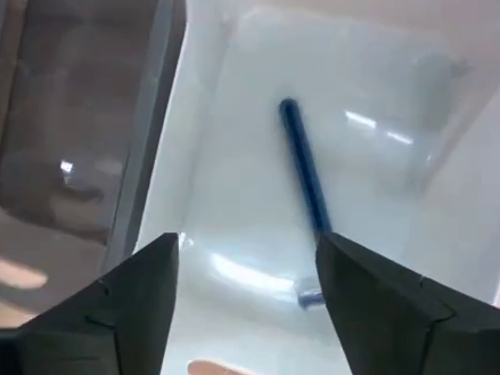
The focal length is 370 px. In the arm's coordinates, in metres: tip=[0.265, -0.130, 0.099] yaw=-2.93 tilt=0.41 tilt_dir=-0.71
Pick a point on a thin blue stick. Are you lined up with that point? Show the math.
Thin blue stick: pixel (305, 181)
Going straight down, the gripper lands at: (284, 216)
Offset right in the picture: about 0.011 m
Offset up in the picture: about 0.020 m
Picture right, in the arm's axes = (cos(yaw), sin(yaw)) = (cos(-2.93), sin(-2.93)) = (-0.978, -0.210)
Picture up, in the arm's axes = (-sin(yaw), cos(yaw)) = (0.210, -0.978)
Move = offset right * picture right + offset up * picture up = 0.011 * (-0.978, -0.210) + 0.020 * (0.210, -0.978) = (-0.007, -0.022) m
New position = tip + move = (0.265, -0.130) + (-0.007, -0.022) = (0.258, -0.152) m
Distance to move = sqrt((-0.007)^2 + (-0.022)^2) = 0.023 m
Lined up (within 0.02 m)? 0.023 >= 0.02, so no
